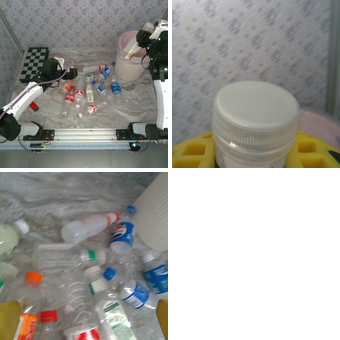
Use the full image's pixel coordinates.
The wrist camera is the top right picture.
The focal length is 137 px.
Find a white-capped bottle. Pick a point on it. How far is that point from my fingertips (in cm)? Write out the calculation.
Where the fingertips would meet: pixel (248, 135), depth ~ 9.3 cm
White-capped bottle: pixel (256, 108), depth ~ 6.2 cm
Forward = object depth - fingertip depth = 6.2 - 9.3 = -3.1 cm
Right of the fingertips ~ 0.3 cm
Down from the fingertips ~ -2.4 cm
Straight-line distance = sqrt(forward**2 + right**2 + down**2) = sqrt((-3.1)**2 + 0.3**2 + (-2.4)**2) = 3.9 cm
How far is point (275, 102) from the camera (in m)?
0.067
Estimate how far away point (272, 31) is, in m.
0.450
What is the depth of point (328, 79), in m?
0.524
